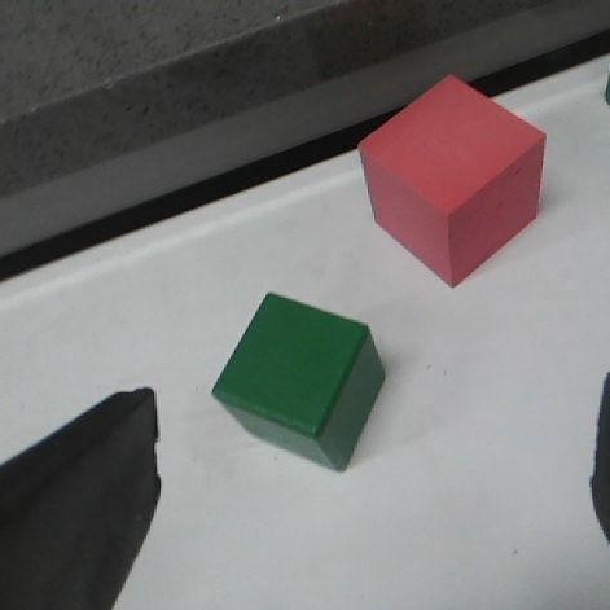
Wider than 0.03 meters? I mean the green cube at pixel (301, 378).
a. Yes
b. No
a
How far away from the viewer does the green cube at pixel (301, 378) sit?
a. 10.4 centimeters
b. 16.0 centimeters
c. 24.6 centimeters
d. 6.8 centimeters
c
